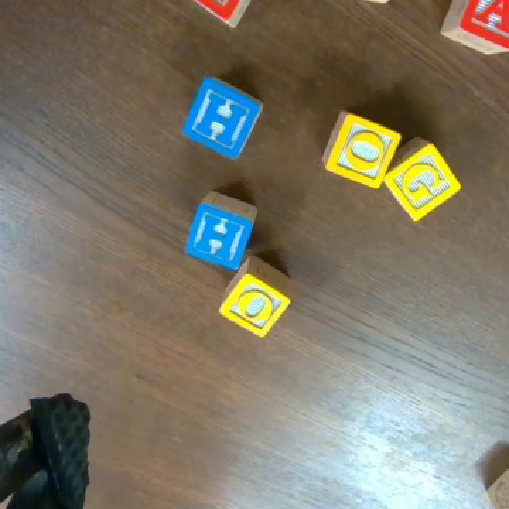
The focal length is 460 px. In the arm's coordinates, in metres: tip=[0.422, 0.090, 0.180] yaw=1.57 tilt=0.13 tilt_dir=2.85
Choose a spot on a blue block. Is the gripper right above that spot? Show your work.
Blue block: pixel (221, 228)
Spot straight below the gripper: (301, 209)
Error right in the image ≈ -0.043 m
Error up in the image ≈ -0.003 m
Image right, in the arm's axes = (cos(yaw), sin(yaw)) = (cos(1.57), sin(1.57)) = (0.001, 1.000)
Image up, in the arm's axes = (-sin(yaw), cos(yaw)) = (-1.000, 0.001)
Move = error right * image right + error up * image up = -0.043 * (0.001, 1.000) + (-0.003) * (-1.000, 0.001) = (0.003, -0.043) m
Target = tip + move = (0.422, 0.090) + (0.003, -0.043) = (0.425, 0.047) m
Length of the move = sqrt(0.003^2 + (-0.043)^2) = 0.043 m
Lined up (within 0.02 m)? 0.043 >= 0.02, so no
